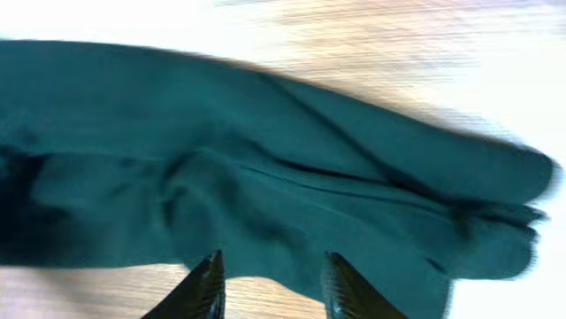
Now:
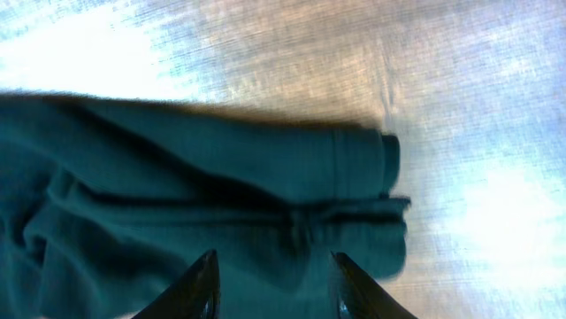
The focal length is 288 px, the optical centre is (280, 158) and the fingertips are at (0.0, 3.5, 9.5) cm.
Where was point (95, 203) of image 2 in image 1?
[277, 166]
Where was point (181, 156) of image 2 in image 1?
[364, 143]
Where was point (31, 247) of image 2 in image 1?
[168, 196]
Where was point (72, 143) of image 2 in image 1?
[275, 113]
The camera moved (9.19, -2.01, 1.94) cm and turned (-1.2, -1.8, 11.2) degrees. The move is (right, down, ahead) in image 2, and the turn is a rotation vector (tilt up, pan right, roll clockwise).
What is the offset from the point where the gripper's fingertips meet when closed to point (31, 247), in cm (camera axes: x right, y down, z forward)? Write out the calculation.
Match in image 1: (168, 196)
Lens distortion: small
Without the rotation = (168, 196) rotated by (1.2, 1.8, -11.2) degrees = (187, 209)
Parallax in x = 187 - 31 = 156 px
Pixels from centre = 187 - 280 = -93 px
Depth = (focal length × move right - pixels from centre × move ahead) / parallax = (288 × 9.19 - (-93) × 1.94) / 156 = (2646.72 - (-180.42)) / 156 = 2827.14 / 156 = 18.1 cm
Right of the camera ≈ -15.9 cm
Down from the camera ≈ 5.7 cm
From the fingertips = (right, down, depth) - fingertips = (-15.9, 5.7, 18.1) - (0.0, 3.5, 9.5) = (-15.9, 2.2, 8.6) cm
Is that point where the fingertips would close? no
